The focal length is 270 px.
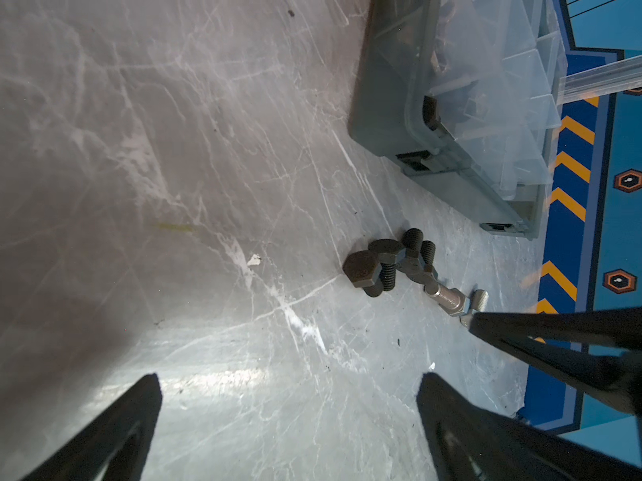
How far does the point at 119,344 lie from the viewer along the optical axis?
100 mm

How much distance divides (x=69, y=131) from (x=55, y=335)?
0.222 ft

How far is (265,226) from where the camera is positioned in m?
0.143

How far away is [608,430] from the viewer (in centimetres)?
60.2

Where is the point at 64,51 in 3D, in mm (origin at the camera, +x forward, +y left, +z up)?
(81, 87, 60)

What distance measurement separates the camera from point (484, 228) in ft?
1.178

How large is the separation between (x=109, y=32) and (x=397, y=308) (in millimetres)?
244

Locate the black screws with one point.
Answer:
(386,267)

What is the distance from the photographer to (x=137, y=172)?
0.099m

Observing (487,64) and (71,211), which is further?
(487,64)

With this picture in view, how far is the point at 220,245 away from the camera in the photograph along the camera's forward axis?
12.6 centimetres

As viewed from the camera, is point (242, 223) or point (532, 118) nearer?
point (242, 223)

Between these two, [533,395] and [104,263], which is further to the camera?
[533,395]

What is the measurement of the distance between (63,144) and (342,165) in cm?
14.2

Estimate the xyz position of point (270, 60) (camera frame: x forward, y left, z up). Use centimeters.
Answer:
(13.7, 2.7, 8.8)

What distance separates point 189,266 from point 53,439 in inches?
2.88

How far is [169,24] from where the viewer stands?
103 millimetres

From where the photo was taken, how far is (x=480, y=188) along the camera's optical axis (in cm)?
21.9
